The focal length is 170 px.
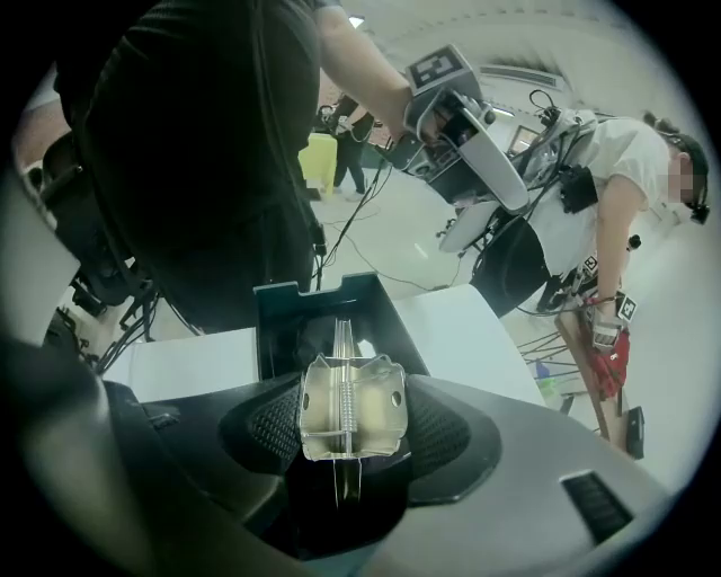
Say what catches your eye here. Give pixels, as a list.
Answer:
- box [270,328]

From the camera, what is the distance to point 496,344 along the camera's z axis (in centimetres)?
24.6

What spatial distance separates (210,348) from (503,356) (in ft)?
1.464

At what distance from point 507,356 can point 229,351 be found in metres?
0.430

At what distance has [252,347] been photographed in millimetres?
185

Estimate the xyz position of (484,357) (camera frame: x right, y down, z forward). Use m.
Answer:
(0.203, 0.112, 0.230)

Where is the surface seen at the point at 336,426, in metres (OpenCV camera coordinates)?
(-0.013, 0.076, 0.079)

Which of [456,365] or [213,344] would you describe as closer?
[213,344]

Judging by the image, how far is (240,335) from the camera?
18.9cm

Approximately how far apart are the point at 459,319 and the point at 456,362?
0.078 meters

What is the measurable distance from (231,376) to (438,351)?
27.7cm

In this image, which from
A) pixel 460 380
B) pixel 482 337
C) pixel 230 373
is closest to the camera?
pixel 230 373

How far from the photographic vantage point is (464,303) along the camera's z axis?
291 millimetres

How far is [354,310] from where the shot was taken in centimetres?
23.5

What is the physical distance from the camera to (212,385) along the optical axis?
0.488ft

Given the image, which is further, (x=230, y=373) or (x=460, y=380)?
(x=460, y=380)

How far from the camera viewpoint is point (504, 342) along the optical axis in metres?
0.250

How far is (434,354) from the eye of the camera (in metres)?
0.225
